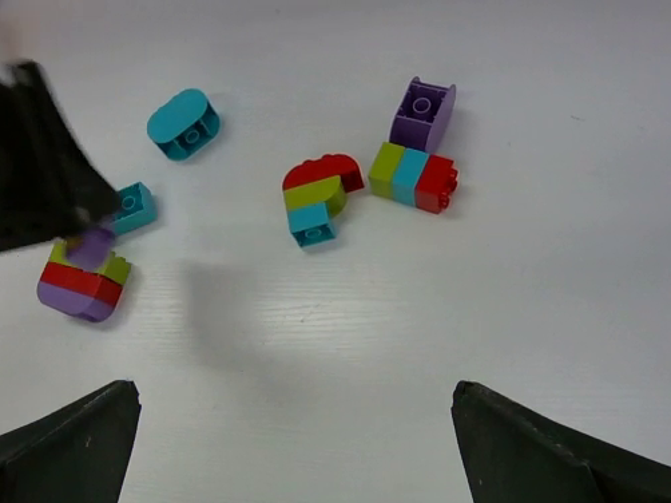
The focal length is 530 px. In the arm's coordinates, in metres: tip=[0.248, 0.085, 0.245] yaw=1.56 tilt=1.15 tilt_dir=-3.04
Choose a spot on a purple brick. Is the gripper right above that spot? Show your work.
Purple brick: at (421, 111)
Where the gripper would land: (384, 439)
Offset right in the image ≈ 0.043 m
Offset up in the image ≈ 0.249 m
Image right, in the arm's axes = (cos(yaw), sin(yaw)) = (cos(1.56), sin(1.56)) = (0.011, 1.000)
Image up, in the arm's axes = (-sin(yaw), cos(yaw)) = (-1.000, 0.011)
Move = offset right * image right + offset up * image up = 0.043 * (0.011, 1.000) + 0.249 * (-1.000, 0.011) = (-0.249, 0.046) m
Target = tip + move = (0.248, 0.085) + (-0.249, 0.046) = (-0.001, 0.131) m
Length of the move = sqrt((-0.249)^2 + 0.046^2) = 0.253 m
Lined up (within 0.02 m)? 0.253 >= 0.02, so no
